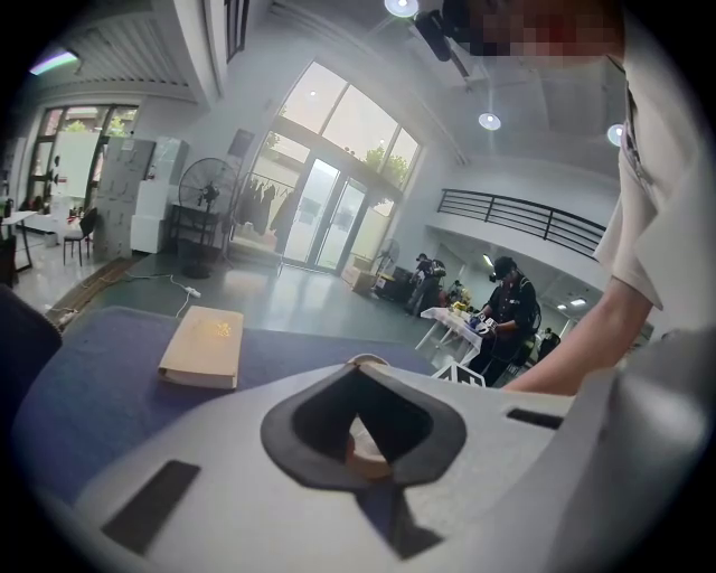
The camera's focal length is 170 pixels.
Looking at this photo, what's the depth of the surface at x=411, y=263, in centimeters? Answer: 515.8 cm from the camera.
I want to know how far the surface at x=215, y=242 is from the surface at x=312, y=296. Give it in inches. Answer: 74.3 in
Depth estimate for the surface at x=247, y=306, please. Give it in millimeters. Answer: 1744 mm from the camera.
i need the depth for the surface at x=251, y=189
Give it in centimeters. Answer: About 233.0 cm from the camera.
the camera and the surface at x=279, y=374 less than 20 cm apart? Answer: Nope.
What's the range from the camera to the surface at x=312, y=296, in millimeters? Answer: That's 2760 mm.
